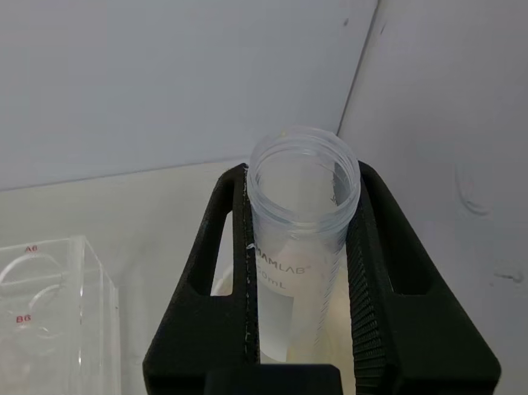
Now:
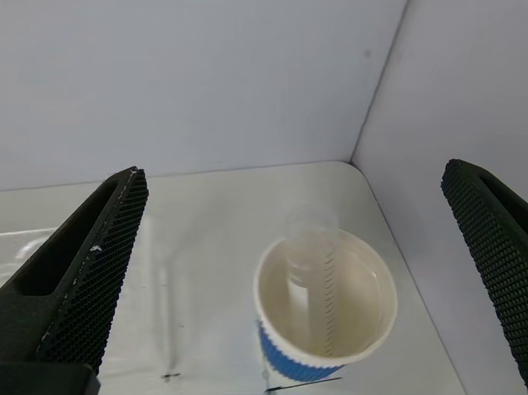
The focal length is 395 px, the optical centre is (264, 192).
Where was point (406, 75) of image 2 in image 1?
[389, 50]
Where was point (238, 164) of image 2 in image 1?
[202, 158]
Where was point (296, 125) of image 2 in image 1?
[266, 112]
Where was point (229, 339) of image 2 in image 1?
hidden
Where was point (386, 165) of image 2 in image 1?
[369, 155]
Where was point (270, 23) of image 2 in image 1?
out of view
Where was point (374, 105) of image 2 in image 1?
[354, 86]
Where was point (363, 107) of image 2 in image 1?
[341, 89]
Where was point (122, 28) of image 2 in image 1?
[35, 1]
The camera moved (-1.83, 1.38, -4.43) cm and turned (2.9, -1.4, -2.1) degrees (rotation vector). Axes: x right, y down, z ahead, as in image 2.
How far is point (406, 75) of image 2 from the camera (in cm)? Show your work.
Same point in image 1: (389, 50)
Lens distortion: small
Corrected for the turn = (389, 50) rotated by (-2.9, 1.4, 2.1) degrees = (402, 76)
Shift in x = 402 - 406 = -4 px, too small to triangulate
Estimated depth ≈ 29.6 cm
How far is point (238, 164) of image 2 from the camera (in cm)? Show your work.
Same point in image 1: (202, 158)
Lens distortion: small
Corrected for the turn = (202, 158) rotated by (-2.9, 1.4, 2.1) degrees = (213, 176)
Shift in x = 213 - 238 = -25 px
Pixels from centre = 213 - 264 = -51 px
Depth = (focal length × move right - pixels from centre × move ahead) / shift = (395 × (-1.83) - (-51) × (-4.43)) / (-25) = (-722.85 - 225.93) / (-25) = -948.78 / (-25) = 38.0 cm
